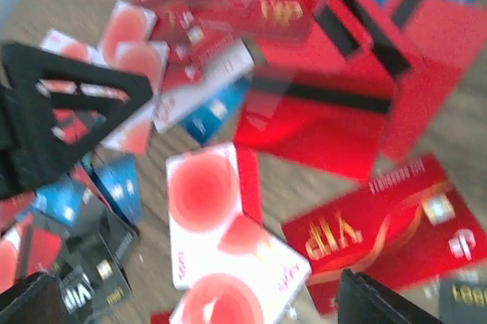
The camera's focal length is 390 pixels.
Input: Aligning with the black card seen at (477, 307). Lateral correction? Vertical correction?
Output: 12.1 cm right / 5.8 cm down
Input: The red card seen at (405, 230) sits on which side of the fingers, left or right?
Output: right
Input: How much farther forward along the approach axis is the red card seen at (405, 230) than the fingertips?
Output: 8.4 cm
Input: How far must the jaws travel forward to reach the level of the black card seen at (477, 307)?
Output: 5.2 cm
